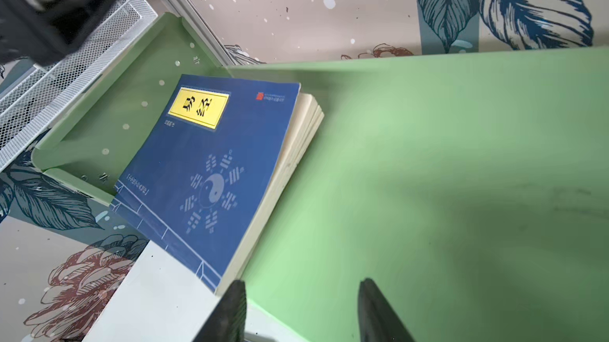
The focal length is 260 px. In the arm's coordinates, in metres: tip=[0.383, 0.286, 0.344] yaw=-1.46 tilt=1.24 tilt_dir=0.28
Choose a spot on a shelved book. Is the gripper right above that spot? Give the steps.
Shelved book: at (211, 171)
Going straight down, the gripper lands at: (344, 318)
Error right in the image: about -0.083 m
Error up in the image: about 0.091 m
Image right, in the arm's axes = (cos(yaw), sin(yaw)) = (cos(-1.46), sin(-1.46)) = (0.111, -0.994)
Image up, in the arm's axes = (-sin(yaw), cos(yaw)) = (0.994, 0.111)
Move = error right * image right + error up * image up = -0.083 * (0.111, -0.994) + 0.091 * (0.994, 0.111) = (0.081, 0.093) m
Goal = tip + move = (0.383, 0.286) + (0.081, 0.093) = (0.464, 0.379) m
Distance to move = sqrt(0.081^2 + 0.093^2) = 0.123 m
Lined up (within 0.02 m)? 0.123 >= 0.02, so no
